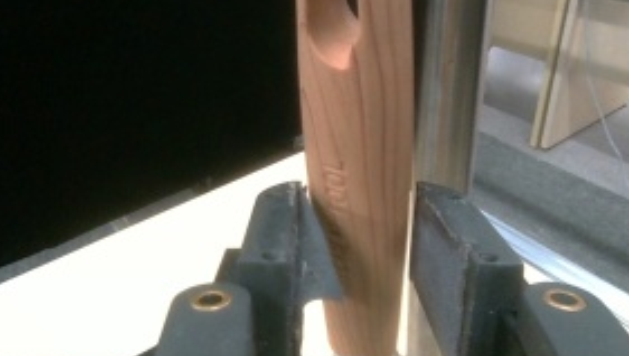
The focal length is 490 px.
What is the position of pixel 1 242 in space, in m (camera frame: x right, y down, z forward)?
(-0.564, 0.117, 0.866)

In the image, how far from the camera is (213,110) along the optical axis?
1.03 meters

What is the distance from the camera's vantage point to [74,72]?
2.743 ft

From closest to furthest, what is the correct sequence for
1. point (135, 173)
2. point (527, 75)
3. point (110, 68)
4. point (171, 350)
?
1. point (171, 350)
2. point (110, 68)
3. point (135, 173)
4. point (527, 75)

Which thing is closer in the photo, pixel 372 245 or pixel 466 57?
pixel 372 245

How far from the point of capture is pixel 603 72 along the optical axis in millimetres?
1534

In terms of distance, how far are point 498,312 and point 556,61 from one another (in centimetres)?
175.0

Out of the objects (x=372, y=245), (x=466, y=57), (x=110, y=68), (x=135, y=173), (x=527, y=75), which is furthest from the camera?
(x=527, y=75)

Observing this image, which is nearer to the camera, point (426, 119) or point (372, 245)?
point (372, 245)

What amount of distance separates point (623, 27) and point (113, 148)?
4.719 feet

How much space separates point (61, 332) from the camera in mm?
497

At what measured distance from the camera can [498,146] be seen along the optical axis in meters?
1.86

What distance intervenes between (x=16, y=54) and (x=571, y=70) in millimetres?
1577

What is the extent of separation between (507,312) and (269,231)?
0.129 ft

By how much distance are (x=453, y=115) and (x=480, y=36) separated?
0.02 m

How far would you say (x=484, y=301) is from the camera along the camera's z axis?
74 mm

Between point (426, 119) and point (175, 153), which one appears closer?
point (426, 119)

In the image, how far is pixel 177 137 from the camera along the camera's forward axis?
996 mm

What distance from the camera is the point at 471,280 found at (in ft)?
0.24

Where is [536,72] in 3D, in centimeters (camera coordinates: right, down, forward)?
(104.7, -49.7, 230.6)

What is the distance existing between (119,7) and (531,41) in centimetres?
134.2

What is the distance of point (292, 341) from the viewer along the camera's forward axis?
0.252 ft

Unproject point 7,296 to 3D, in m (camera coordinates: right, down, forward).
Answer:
(-0.348, 0.135, 0.545)
